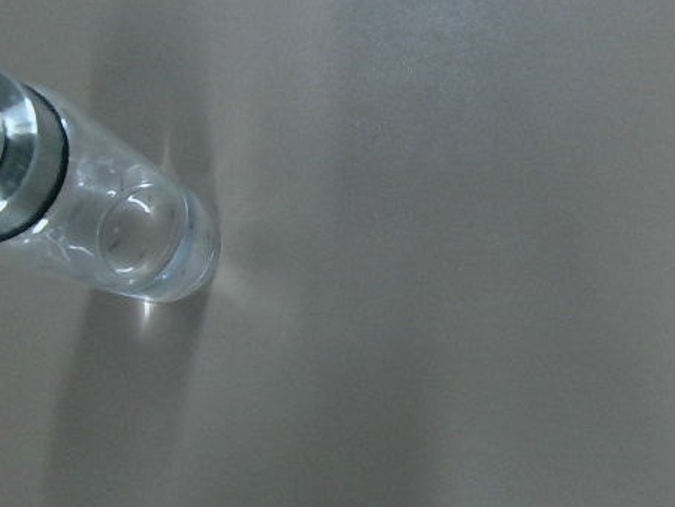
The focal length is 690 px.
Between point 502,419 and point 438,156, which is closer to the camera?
point 502,419

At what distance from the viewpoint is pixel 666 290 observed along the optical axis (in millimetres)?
334

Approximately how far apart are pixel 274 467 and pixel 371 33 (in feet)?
0.755

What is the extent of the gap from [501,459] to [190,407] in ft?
0.511

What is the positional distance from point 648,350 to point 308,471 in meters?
0.177

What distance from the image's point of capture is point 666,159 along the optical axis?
1.124 ft

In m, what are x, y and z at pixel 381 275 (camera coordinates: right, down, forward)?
(0.022, 0.011, 0.350)

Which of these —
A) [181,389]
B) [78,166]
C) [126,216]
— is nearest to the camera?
[78,166]

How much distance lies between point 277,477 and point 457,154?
18.6cm

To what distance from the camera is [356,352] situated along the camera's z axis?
346 mm

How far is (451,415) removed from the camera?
33.7 centimetres

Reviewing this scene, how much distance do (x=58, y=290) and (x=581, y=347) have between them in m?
0.268

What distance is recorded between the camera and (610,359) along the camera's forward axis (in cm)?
33.3

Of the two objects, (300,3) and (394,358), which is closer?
(394,358)

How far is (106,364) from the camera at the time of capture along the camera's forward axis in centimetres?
36.0

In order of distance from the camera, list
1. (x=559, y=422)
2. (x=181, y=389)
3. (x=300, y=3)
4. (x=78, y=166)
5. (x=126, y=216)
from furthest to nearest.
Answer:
(x=300, y=3) > (x=181, y=389) > (x=559, y=422) > (x=126, y=216) > (x=78, y=166)

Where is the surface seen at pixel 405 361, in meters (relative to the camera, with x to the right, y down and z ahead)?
(0.034, 0.054, 0.343)

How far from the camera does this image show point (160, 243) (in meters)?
0.296

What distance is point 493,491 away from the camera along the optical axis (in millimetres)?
330

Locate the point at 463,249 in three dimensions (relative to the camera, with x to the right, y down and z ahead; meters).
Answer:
(0.064, -0.002, 0.348)

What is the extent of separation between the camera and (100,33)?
1.268 ft

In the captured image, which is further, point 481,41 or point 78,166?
point 481,41

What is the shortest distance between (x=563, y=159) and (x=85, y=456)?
0.934 ft
